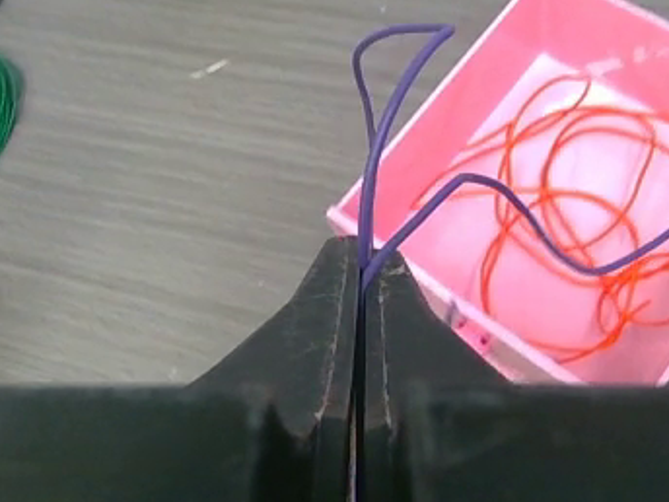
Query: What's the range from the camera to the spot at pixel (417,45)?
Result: The spot at pixel (417,45) lies at roughly 43.9 centimeters from the camera.
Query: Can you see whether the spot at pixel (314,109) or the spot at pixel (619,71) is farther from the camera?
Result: Comparing the spot at pixel (314,109) with the spot at pixel (619,71), the object at greater depth is the spot at pixel (314,109).
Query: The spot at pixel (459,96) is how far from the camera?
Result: In this image, the depth of the spot at pixel (459,96) is roughly 36.0 centimeters.
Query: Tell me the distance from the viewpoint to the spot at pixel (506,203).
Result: In camera coordinates, the spot at pixel (506,203) has a depth of 38.6 centimeters.
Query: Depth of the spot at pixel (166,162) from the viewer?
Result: The camera sees the spot at pixel (166,162) at a depth of 44.3 centimeters.
